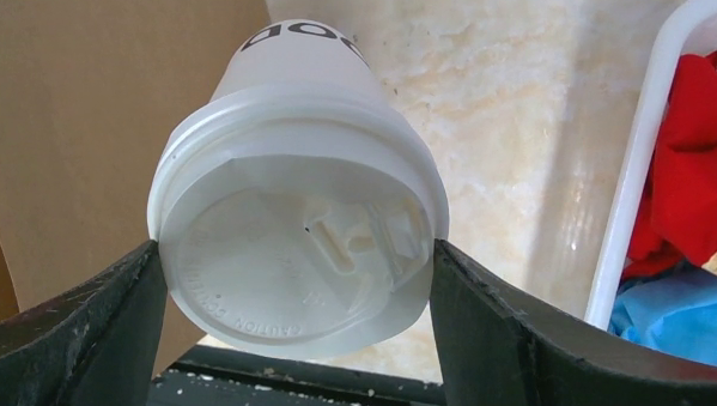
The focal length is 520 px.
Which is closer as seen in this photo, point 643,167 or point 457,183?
point 643,167

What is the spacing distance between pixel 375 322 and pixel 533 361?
2.92 inches

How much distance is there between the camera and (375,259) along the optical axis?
0.139 meters

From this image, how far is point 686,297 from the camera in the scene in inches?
13.00

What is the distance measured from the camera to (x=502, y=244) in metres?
0.443

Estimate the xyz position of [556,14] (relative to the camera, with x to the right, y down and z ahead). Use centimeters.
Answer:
(14.9, -14.3, 39.8)

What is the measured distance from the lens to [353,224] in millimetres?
132

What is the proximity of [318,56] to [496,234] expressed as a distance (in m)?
0.315

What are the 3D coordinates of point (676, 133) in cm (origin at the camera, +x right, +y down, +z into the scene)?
(17.4, -3.9, 29.6)

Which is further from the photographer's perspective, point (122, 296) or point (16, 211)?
point (16, 211)

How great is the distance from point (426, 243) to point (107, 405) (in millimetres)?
83

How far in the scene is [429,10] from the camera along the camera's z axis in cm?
41.6

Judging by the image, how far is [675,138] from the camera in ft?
0.970

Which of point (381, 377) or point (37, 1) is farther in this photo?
point (381, 377)

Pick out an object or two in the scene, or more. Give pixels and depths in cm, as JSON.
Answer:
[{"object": "lid", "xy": [298, 246], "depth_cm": 13.5}, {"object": "bag", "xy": [83, 66], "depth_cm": 21.9}]

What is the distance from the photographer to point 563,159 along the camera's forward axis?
419 millimetres

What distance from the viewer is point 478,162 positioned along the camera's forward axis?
43.4 cm

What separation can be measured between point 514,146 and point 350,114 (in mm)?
327
